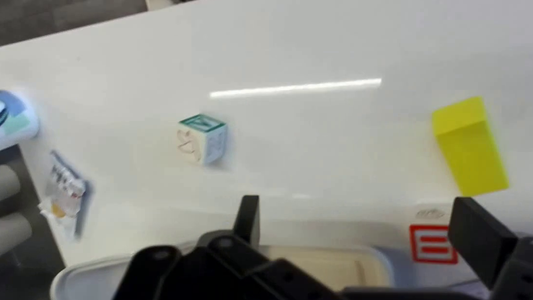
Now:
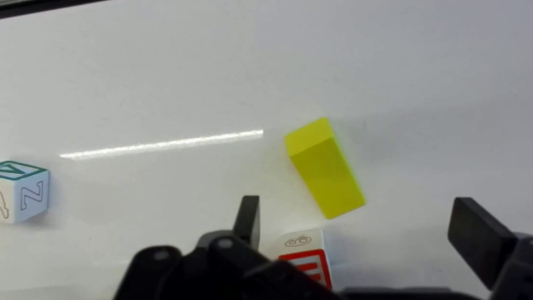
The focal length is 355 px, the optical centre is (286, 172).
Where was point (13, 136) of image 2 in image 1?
[203, 95]
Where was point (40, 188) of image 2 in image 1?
[220, 139]
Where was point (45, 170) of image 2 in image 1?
[224, 124]
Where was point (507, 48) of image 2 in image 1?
out of view
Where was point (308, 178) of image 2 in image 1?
[451, 157]
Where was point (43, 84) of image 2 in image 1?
[228, 55]
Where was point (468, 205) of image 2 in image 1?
on the gripper
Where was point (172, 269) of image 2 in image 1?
on the gripper
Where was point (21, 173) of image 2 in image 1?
[208, 126]
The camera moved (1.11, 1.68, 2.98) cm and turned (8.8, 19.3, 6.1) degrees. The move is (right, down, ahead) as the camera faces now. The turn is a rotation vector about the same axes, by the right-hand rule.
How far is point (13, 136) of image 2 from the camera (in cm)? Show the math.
Match in image 1: (203, 95)
Lens distortion: small
With the camera's turn undone = (203, 95) rotated by (-8.8, -19.3, -6.1) degrees = (57, 161)
Shift in x = 57 - 13 = 44 px
Pixels from centre = 57 - 286 = -229 px
Depth = (focal length · move right - pixels from centre · move ahead) / shift = (355 · 1.11 - (-229) · 2.98) / 44 = (394.05 - (-682.42)) / 44 = 1076.47 / 44 = 24.5 cm
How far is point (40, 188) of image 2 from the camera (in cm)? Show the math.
Match in image 1: (220, 139)
Lens distortion: small
With the camera's turn undone = (220, 139) rotated by (-8.8, -19.3, -6.1) degrees = (82, 209)
Shift in x = 82 - 40 = 42 px
Pixels from centre = 82 - 286 = -204 px
Depth = (focal length · move right - pixels from centre · move ahead) / shift = (355 · 1.11 - (-204) · 2.98) / 42 = (394.05 - (-607.92)) / 42 = 1001.97 / 42 = 23.9 cm
